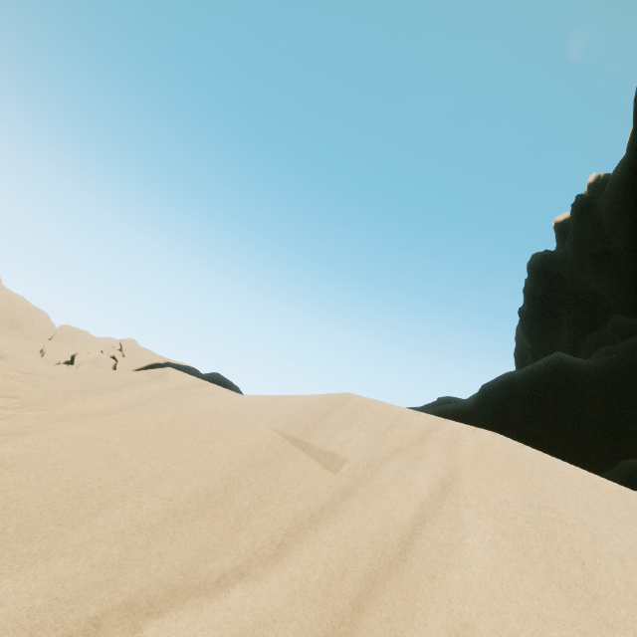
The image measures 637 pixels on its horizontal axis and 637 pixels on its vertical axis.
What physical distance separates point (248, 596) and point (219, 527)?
42cm

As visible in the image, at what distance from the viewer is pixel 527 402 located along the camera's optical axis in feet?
44.0

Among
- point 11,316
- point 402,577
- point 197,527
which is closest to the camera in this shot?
point 402,577

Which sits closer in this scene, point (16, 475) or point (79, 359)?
point (16, 475)

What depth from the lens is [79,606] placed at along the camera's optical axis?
119 centimetres

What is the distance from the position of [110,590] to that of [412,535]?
146cm

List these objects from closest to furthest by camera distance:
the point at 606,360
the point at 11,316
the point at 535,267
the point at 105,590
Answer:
the point at 105,590, the point at 606,360, the point at 535,267, the point at 11,316

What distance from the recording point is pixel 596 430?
38.2 ft

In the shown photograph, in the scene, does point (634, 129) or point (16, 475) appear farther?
point (634, 129)

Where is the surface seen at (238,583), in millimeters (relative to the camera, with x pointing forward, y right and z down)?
(1483, -373, 1235)

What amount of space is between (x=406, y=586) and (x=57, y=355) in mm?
22750

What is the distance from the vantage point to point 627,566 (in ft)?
5.33

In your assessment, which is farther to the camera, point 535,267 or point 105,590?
point 535,267

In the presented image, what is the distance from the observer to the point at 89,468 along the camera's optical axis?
72.2 inches

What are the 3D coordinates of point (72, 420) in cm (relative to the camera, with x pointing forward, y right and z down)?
(227, -176, 73)

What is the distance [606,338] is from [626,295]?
11.0ft

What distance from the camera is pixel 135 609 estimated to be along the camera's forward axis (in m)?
1.24

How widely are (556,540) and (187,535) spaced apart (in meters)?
2.01

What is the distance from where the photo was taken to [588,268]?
768 inches

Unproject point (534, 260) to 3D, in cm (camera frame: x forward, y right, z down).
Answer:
(2573, 1749, -470)

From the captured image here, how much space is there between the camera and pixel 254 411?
3.03 meters

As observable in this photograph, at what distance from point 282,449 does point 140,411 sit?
3.96 feet

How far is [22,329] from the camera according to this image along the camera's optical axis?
151 ft
